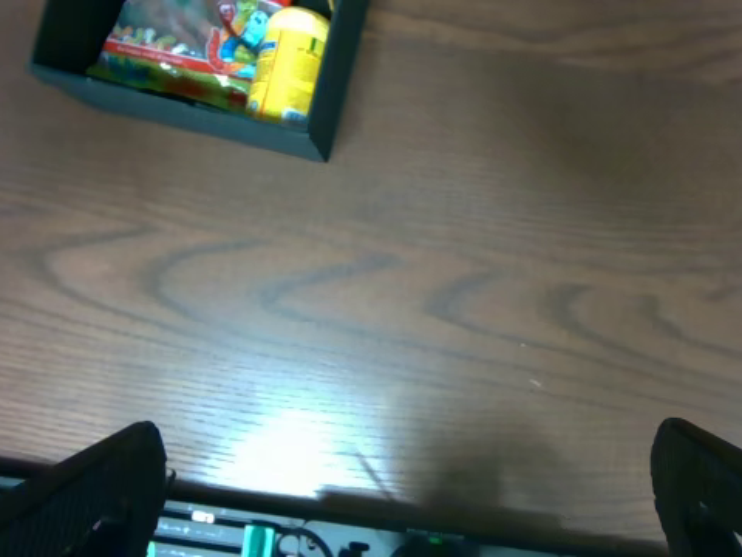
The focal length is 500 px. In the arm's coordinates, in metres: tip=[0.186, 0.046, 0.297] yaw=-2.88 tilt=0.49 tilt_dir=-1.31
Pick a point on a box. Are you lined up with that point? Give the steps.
Box: at (175, 115)
Spot straight below the gripper: (401, 343)
Error right in the picture ≈ -0.174 m
Error up in the picture ≈ 0.174 m
Picture right, in the arm's axes = (cos(yaw), sin(yaw)) = (cos(-2.88), sin(-2.88)) = (-0.966, -0.259)
Picture up, in the arm's axes = (-sin(yaw), cos(yaw)) = (0.259, -0.966)
Move = error right × picture right + error up × picture up = -0.174 × (-0.966, -0.259) + 0.174 × (0.259, -0.966) = (0.213, -0.123) m
Goal = tip + move = (0.186, 0.046) + (0.213, -0.123) = (0.399, -0.077) m
Length of the move = √(0.213² + (-0.123)²) = 0.246 m
Lined up (within 0.02 m)? 0.246 ≥ 0.02, so no
